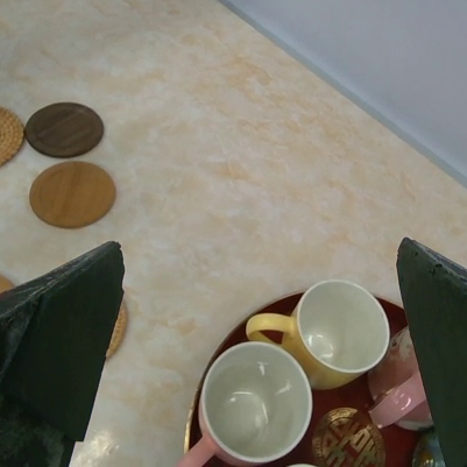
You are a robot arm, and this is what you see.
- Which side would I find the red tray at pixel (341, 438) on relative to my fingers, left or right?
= right
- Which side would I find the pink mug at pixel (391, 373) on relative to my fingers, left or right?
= right
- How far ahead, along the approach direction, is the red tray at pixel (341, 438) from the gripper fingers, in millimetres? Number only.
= 14
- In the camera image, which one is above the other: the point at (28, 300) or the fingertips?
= the fingertips
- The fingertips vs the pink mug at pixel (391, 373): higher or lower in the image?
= higher
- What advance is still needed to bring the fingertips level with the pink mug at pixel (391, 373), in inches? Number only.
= 2.1
